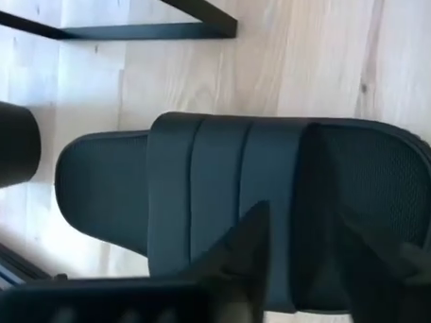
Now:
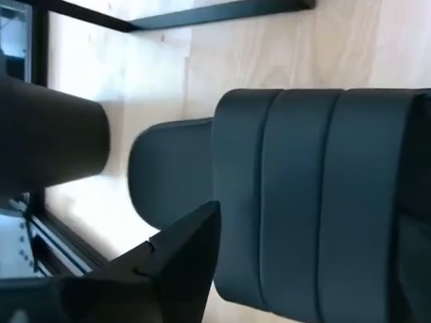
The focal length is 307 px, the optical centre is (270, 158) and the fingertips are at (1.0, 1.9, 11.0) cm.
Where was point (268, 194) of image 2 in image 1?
[197, 203]
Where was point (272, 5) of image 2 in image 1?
[199, 31]
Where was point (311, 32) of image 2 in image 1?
[233, 58]
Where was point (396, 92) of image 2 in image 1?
[293, 121]
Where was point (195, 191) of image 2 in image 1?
[128, 200]
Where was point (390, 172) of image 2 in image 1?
[288, 186]
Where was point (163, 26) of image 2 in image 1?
[97, 38]
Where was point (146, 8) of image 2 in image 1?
[80, 17]
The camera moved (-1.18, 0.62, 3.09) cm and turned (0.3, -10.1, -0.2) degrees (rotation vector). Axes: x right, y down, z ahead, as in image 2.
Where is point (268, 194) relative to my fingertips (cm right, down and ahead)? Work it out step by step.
Match in image 1: (197, 203)
Lens distortion: small, but the parallax is too slight for a reliable depth
Depth by eye ≈ 12.6 cm
Right of the camera = (x - centre x) · depth / focal length = (268 - 270) · 12.6 / 307 = -0.1 cm
Down from the camera = (y - centre y) · depth / focal length = (194 - 158) · 12.6 / 307 = 1.5 cm
From the fingertips = (right, down, depth) - fingertips = (-0.1, 1.5, 12.6) - (1.0, 1.9, 11.0) = (-1.1, -0.4, 1.6) cm
Between the fingers? no
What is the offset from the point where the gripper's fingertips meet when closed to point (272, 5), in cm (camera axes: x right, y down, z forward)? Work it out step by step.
Match in image 1: (199, 31)
Lens distortion: small
Without the rotation = (199, 31) rotated by (-0.3, 10.1, 0.2) degrees = (255, 36)
Parallax in y = 36 - 5 = 31 px
Pixels from centre = 36 - 158 = -122 px
Depth = (focal length · move down - pixels from centre · move ahead) / parallax = (307 · 0.62 - (-122) · 3.09) / 31 = (190.34 - (-376.98)) / 31 = 567.32 / 31 = 18.3 cm
Right of the camera = (x - centre x) · depth / focal length = (272 - 270) · 18.3 / 307 = 0.1 cm
Down from the camera = (y - centre y) · depth / focal length = (5 - 158) · 18.3 / 307 = -9.1 cm
From the fingertips = (right, down, depth) - fingertips = (0.1, -9.1, 18.3) - (1.0, 1.9, 11.0) = (-0.9, -11.0, 7.3) cm
Between the fingers? no
